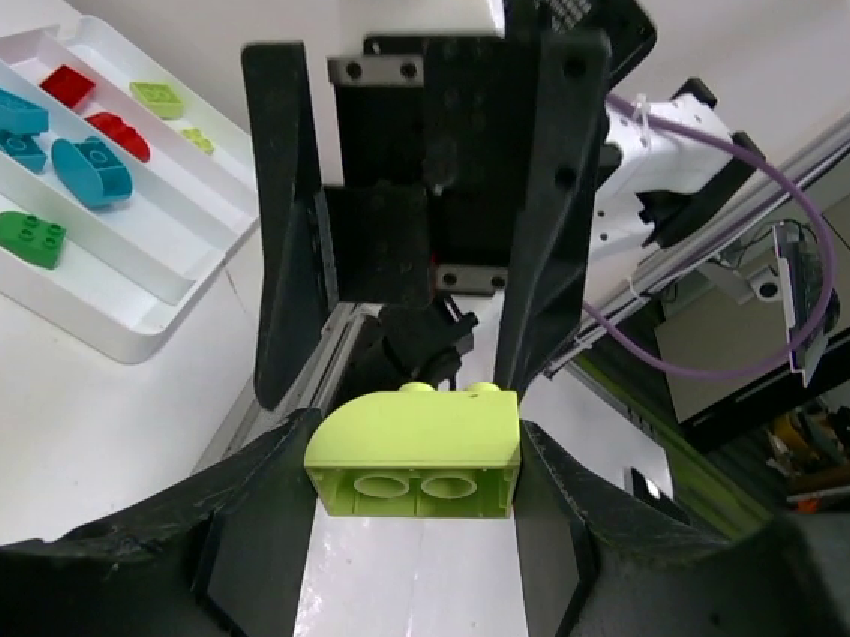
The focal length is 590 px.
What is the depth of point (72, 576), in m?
0.050
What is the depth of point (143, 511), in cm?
8.4
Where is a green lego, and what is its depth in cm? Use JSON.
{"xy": [416, 451], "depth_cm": 12.8}
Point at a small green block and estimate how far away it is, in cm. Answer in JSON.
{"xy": [36, 239], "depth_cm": 44.7}
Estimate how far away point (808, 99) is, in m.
0.655
